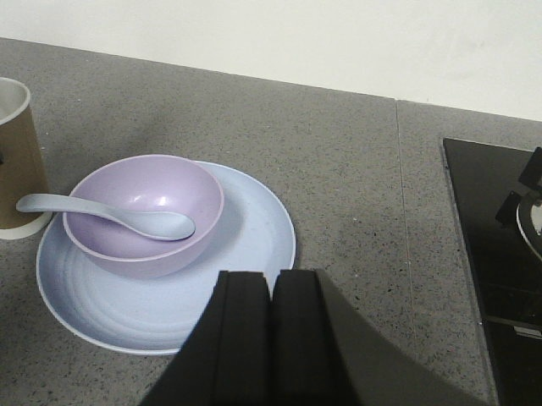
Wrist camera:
[request] Need depth of the surface at (259,200) from the camera.
[1] 0.832 m [2] 0.427 m
[reply] 2
[request] Is the surface at (272,144) nearer to the camera than the surface at (252,233), or the other way round?
[1] the surface at (272,144) [2] the surface at (252,233)
[reply] 2
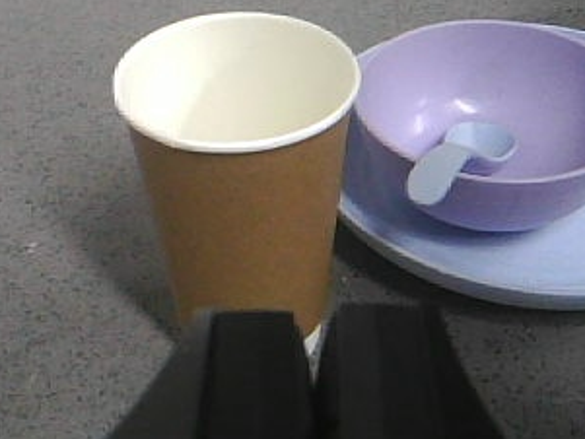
[request] Need depth of the surface at (39,241) from the camera.
[1] 0.463 m [2] 0.913 m
[reply] 1
